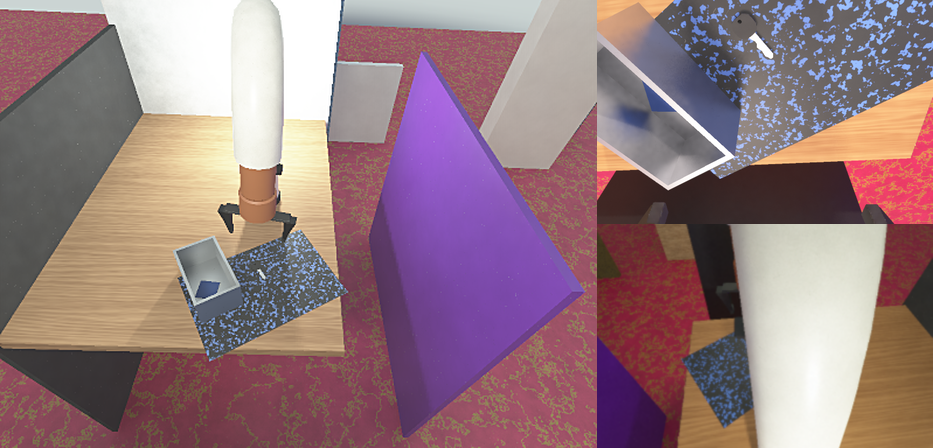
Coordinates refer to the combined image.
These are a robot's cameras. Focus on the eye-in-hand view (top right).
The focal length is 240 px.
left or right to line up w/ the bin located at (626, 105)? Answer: left
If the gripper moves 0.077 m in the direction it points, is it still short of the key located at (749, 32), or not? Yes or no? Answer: yes
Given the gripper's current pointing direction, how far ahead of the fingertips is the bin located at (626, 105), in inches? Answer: 6.2 in
